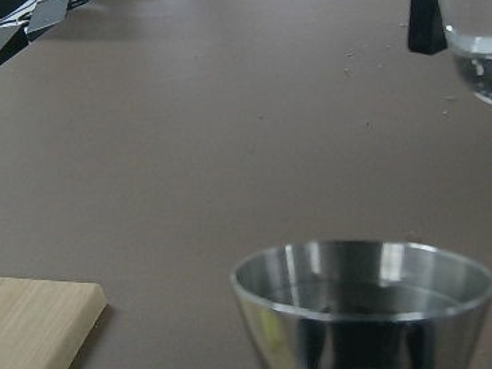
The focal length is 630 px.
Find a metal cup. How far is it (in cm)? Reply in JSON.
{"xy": [364, 329], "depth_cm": 9.3}
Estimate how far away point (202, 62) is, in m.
0.672
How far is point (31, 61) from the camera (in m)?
0.728
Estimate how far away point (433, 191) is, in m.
0.433
